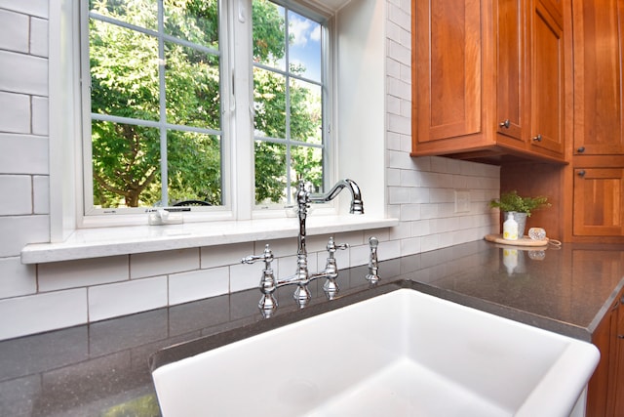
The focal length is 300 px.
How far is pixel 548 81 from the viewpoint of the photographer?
154 cm

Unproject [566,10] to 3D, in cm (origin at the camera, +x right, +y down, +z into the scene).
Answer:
(145, -113, 169)

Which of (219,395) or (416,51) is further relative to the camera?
(416,51)

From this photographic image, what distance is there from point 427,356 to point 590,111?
1.79 meters

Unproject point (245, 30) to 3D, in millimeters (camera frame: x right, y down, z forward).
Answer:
(-260, -690, 1151)

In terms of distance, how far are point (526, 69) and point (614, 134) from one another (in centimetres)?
84

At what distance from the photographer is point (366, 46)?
135 cm

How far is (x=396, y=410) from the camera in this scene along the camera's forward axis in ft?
2.52

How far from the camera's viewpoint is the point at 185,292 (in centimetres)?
81

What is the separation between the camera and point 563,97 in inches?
66.4

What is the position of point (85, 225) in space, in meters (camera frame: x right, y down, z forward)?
(-0.67, 0.05, 0.88)

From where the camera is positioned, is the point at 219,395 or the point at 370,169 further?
the point at 370,169

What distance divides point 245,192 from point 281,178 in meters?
0.21

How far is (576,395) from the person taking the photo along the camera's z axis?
47 cm

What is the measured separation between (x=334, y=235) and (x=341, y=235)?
0.11 feet

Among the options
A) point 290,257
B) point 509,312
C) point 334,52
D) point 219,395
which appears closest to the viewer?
point 219,395

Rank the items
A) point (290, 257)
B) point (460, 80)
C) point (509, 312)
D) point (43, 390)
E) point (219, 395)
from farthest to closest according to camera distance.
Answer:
point (460, 80) → point (290, 257) → point (509, 312) → point (219, 395) → point (43, 390)

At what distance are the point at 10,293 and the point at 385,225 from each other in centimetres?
113

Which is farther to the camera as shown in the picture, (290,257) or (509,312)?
(290,257)

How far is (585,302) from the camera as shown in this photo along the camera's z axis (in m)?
0.79

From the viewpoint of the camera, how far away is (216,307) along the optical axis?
0.79 m

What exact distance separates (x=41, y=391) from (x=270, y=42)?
130cm

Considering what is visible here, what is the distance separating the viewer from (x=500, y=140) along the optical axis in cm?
116
